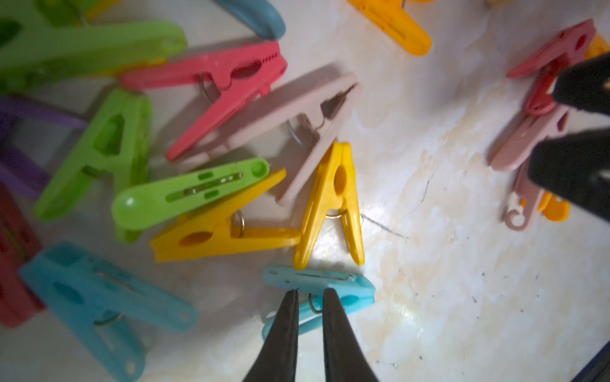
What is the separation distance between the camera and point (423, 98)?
11.2cm

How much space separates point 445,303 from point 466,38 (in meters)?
0.146

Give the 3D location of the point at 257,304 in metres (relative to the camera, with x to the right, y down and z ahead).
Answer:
(-0.023, 0.053, 0.101)

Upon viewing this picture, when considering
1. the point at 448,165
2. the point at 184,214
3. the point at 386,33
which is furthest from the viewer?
the point at 448,165

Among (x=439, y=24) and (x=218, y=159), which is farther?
(x=439, y=24)

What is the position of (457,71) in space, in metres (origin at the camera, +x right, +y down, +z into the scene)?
(0.082, -0.058, 0.115)

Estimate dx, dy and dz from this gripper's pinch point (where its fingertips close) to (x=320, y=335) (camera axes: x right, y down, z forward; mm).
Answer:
(7, 24, 18)

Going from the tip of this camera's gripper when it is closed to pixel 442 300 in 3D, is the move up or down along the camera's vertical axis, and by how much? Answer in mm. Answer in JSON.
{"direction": "down", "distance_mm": 18}

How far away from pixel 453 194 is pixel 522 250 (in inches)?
3.12

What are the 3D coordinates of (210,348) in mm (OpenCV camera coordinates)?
(-44, 70, 98)

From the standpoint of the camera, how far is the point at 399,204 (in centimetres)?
11.6

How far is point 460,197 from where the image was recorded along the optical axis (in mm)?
128

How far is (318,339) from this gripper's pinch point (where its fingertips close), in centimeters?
3.2

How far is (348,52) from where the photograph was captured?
0.321 feet

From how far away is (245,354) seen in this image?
0.338 feet

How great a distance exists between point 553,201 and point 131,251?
0.247 m

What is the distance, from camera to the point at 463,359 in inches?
5.80

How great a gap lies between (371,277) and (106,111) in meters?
0.132

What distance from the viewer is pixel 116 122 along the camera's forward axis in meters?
0.073

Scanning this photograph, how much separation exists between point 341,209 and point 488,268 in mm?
121

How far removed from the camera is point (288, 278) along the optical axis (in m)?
0.094

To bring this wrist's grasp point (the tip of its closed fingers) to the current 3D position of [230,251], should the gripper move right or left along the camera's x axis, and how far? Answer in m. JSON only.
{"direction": "left", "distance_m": 0.030}

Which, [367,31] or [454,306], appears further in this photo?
[454,306]

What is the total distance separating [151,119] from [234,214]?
0.045m

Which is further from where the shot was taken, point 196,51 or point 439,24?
point 439,24

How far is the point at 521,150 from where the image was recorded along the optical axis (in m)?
0.121

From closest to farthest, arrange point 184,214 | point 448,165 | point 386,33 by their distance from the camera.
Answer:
1. point 184,214
2. point 386,33
3. point 448,165
